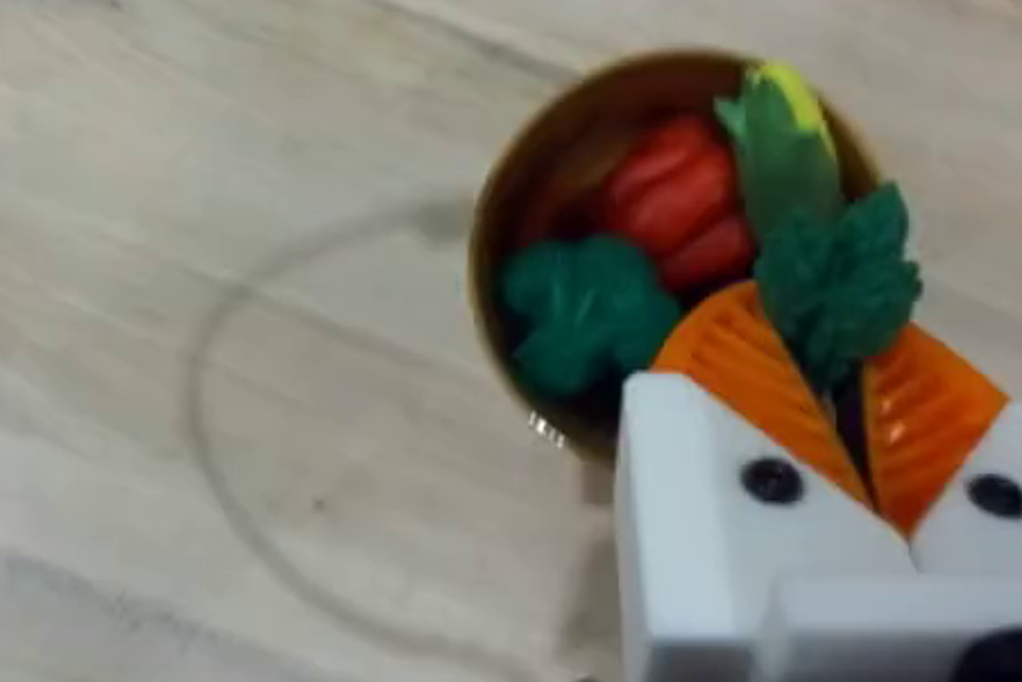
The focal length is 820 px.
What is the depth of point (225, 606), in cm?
35.4
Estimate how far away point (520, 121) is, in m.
0.362
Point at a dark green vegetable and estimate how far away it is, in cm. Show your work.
Pixel: (588, 297)
Edges: (562, 244), (611, 373)
Size in the image = sqrt((611 - 562)**2 + (373 - 244)**2) = 138 px
Actual size ~ 4.7 cm
Distance = focal length * actual size / size in the image = 820 * 4.7 / 138 = 27.9 cm
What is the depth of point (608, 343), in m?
0.278
